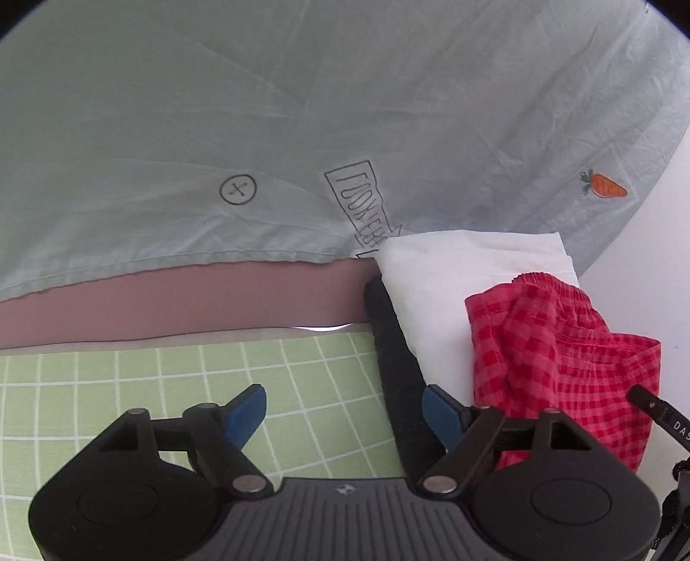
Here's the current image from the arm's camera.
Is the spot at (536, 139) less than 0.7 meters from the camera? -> Yep.
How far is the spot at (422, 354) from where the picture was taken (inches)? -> 9.3 inches.
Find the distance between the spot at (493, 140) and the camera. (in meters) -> 0.261 meters.
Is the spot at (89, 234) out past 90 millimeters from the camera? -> Yep.
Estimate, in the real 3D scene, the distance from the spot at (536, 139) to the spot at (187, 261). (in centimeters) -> 37.0 centimeters.
